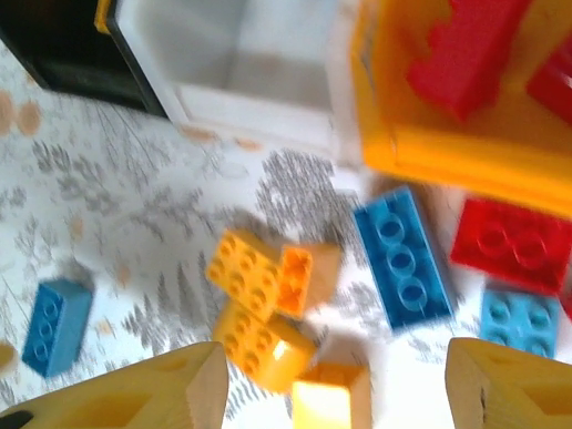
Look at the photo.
**From the viewpoint of someone facing the lens, which side is the orange lego seen at (269, 350) on when compared to the blue brick seen at (63, 300), right or left?**
left

**To shrink the gap between the orange lego seen at (269, 350) and the blue brick seen at (63, 300), which way in the picture should the orange lego seen at (269, 350) be slid, right or left?**
left

